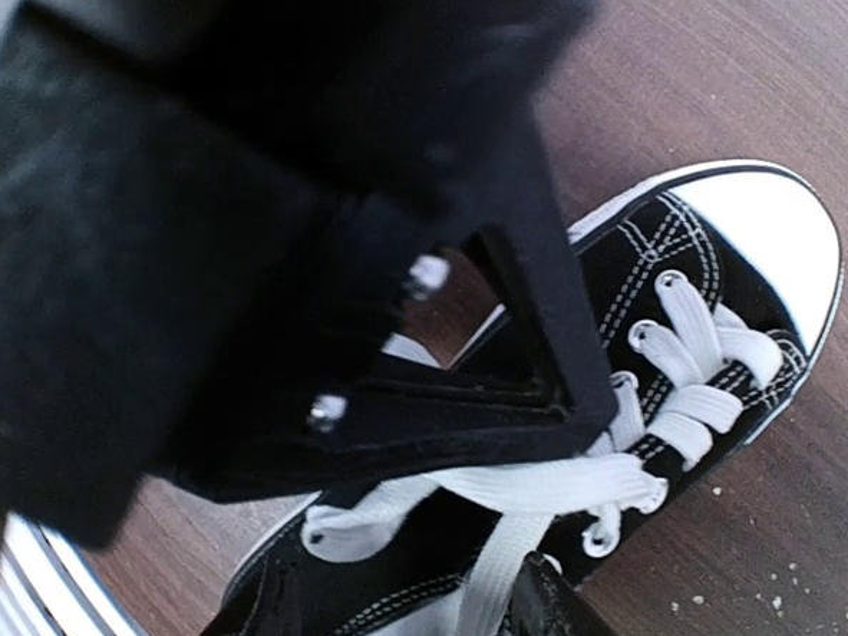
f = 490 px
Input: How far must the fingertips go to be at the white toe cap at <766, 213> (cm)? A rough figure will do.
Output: 15 cm
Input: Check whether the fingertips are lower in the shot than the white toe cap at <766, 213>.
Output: yes
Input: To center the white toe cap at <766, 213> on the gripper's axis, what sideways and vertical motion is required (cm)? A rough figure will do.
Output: 12 cm right, 7 cm up
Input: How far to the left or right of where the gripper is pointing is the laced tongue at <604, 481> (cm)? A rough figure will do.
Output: 4 cm right
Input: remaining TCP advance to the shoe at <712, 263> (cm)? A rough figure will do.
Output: 5 cm
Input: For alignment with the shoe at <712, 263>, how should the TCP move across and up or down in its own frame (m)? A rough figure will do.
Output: 0.09 m right, 0.05 m up
